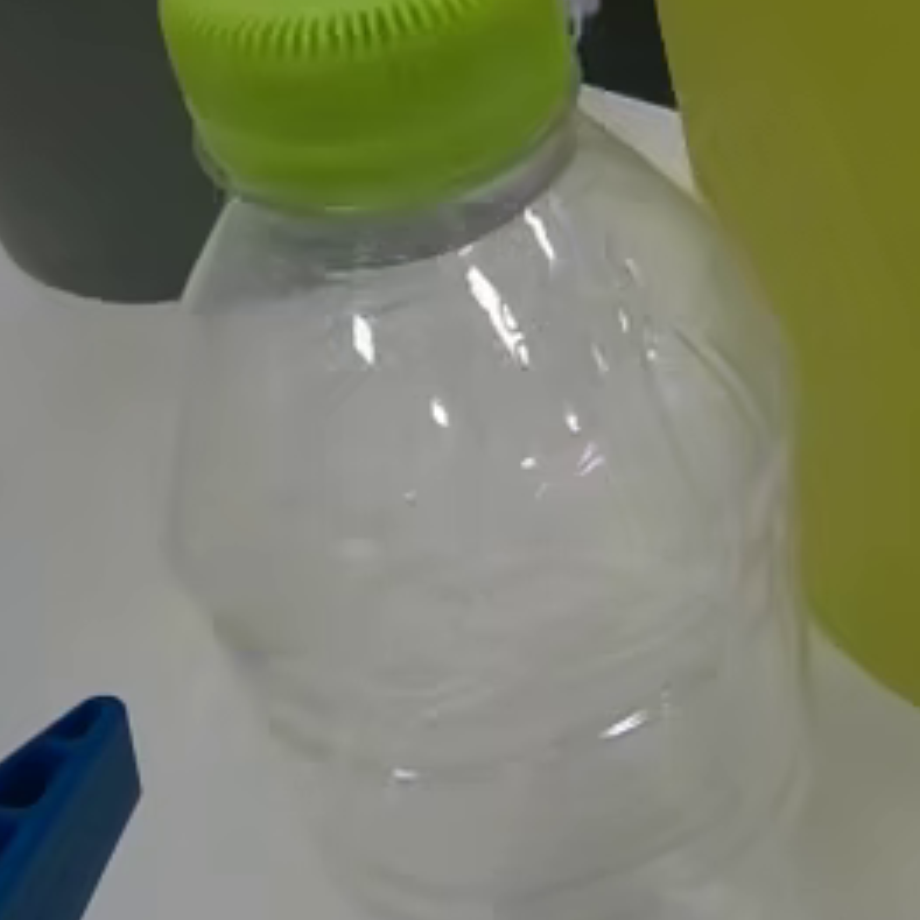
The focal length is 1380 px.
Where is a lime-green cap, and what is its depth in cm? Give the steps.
Location: (383, 40)
Endpoints: (184, 84), (561, 6)
Size in the image = √((561 - 184)² + (84 - 6)²) = 385 px
Physical size ≈ 2.9 cm
Depth = focal length × physical size / size in the image = 1380 × 2.9 / 385 = 10.4 cm
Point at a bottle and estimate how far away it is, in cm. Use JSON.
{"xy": [494, 480], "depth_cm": 11.4}
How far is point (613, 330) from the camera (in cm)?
11.8
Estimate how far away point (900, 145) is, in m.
0.180
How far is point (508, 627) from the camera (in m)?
0.119
